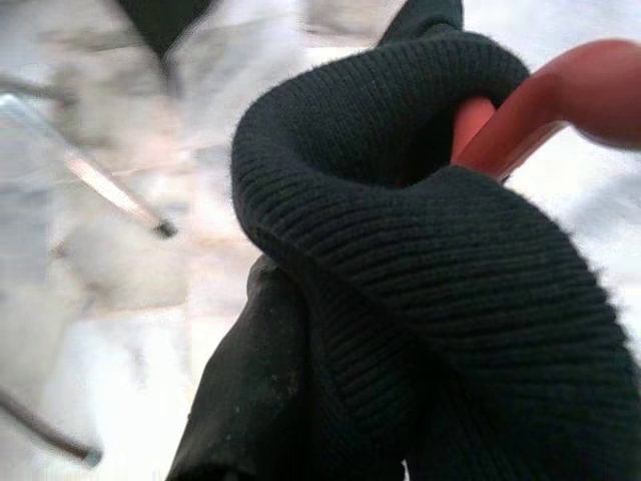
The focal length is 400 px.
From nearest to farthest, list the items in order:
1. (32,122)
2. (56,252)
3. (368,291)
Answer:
(368,291), (32,122), (56,252)

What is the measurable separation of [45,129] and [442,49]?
72.5 cm

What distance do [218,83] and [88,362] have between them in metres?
0.61

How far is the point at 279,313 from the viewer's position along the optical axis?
0.06m

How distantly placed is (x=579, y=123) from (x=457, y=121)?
0.02m

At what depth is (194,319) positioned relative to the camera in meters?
0.73

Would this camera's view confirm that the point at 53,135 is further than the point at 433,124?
Yes

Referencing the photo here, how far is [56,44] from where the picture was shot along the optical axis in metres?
0.92

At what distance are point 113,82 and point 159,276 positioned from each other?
0.45m

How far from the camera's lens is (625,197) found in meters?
0.65

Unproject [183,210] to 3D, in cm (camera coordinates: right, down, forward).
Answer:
(-27.1, -6.3, 78.4)

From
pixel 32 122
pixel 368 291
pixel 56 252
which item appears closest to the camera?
pixel 368 291

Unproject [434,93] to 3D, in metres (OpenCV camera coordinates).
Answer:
(0.018, -0.024, 0.065)

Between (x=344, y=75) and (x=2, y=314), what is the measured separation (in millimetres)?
1001

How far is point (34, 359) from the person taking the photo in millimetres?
778

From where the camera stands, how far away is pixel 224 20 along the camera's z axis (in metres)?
0.88

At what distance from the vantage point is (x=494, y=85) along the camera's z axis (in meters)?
0.07

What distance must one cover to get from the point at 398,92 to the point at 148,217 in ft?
2.49

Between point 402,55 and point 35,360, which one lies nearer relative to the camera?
point 402,55

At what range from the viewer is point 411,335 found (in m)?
0.05

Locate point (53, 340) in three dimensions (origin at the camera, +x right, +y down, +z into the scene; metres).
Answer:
(-0.527, 0.190, 0.778)

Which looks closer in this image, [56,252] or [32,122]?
[32,122]

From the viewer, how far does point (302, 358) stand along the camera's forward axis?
0.06 metres
